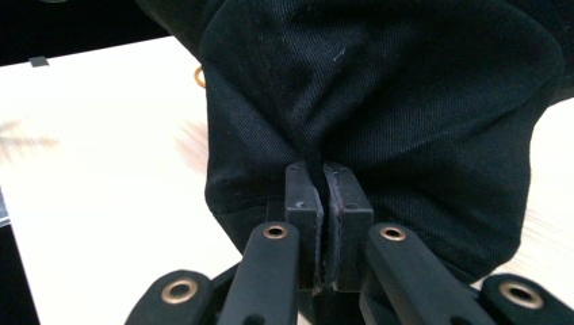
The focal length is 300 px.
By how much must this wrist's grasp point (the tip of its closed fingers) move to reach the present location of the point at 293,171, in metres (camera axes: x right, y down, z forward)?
(-0.007, -0.004, -0.019)

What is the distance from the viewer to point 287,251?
6.1cm

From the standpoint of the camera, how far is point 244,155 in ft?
0.33

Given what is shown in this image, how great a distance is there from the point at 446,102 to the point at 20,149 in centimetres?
36.3

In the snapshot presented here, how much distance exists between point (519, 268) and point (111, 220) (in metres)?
0.27

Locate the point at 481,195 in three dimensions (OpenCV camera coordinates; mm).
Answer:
(60, 10, 89)

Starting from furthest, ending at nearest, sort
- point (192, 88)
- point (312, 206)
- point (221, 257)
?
point (192, 88)
point (221, 257)
point (312, 206)

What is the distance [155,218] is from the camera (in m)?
0.21

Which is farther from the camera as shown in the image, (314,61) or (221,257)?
(221,257)

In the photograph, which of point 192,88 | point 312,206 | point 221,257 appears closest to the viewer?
point 312,206

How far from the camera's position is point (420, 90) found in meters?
0.09

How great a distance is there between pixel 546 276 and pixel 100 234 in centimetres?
28.1

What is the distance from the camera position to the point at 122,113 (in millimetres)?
342

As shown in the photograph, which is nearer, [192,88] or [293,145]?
[293,145]

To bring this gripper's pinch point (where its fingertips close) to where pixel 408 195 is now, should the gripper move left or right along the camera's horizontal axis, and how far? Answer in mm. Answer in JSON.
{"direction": "right", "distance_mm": 30}

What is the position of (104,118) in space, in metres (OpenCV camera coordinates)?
(-0.205, -0.050, 0.331)

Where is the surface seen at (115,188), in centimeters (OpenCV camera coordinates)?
(-13.8, 2.2, 23.7)

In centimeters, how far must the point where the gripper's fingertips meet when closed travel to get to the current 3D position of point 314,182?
2.3

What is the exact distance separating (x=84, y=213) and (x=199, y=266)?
107 mm

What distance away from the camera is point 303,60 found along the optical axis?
84 millimetres

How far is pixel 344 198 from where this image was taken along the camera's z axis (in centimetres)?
7.7

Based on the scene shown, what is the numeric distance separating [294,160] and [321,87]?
26 millimetres

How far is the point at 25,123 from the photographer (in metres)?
0.32

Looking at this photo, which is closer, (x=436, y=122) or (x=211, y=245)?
(x=436, y=122)

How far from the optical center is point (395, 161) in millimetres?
89

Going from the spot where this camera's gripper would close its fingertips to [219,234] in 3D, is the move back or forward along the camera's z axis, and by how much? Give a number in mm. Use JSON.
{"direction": "forward", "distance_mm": 87}
